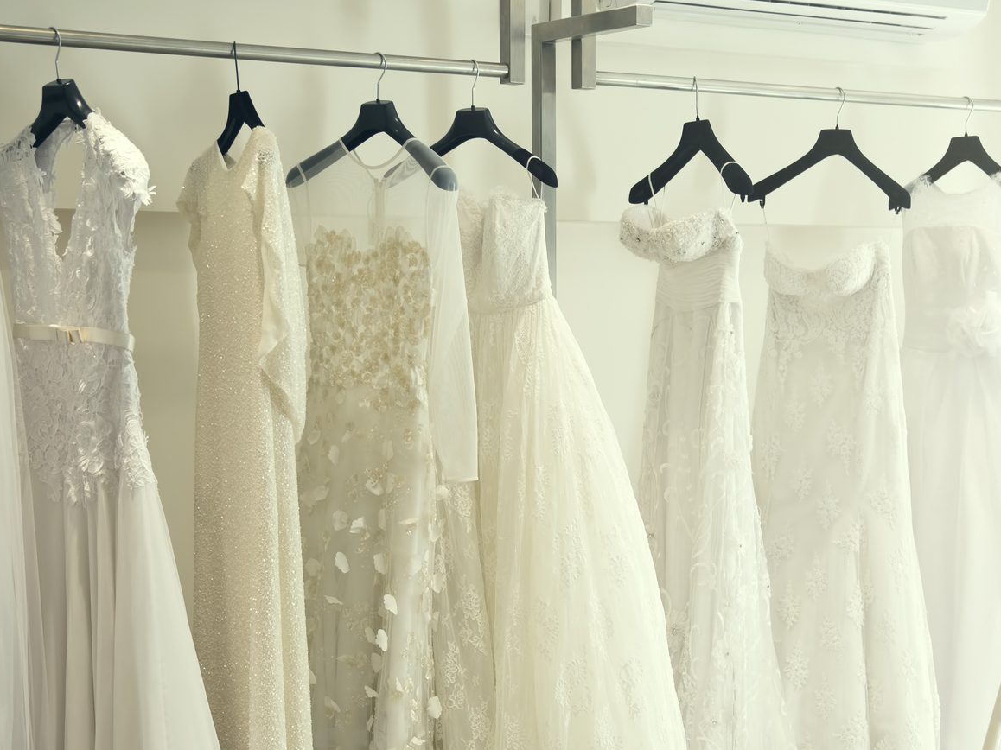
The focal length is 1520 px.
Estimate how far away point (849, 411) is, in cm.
411.2
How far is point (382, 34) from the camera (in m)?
4.086
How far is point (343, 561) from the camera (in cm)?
356.6
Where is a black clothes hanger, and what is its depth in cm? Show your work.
Position in the image: (371, 128)
Endpoints: (286, 172), (443, 159)
Size in the image = √((443 - 286)² + (172 - 159)²) = 158 px
Real size ≈ 37.5 cm
Depth = focal length · real size / size in the image = 1520 · 37.5 / 158 = 360.8 cm
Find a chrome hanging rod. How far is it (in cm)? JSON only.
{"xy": [831, 93], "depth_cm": 437.4}
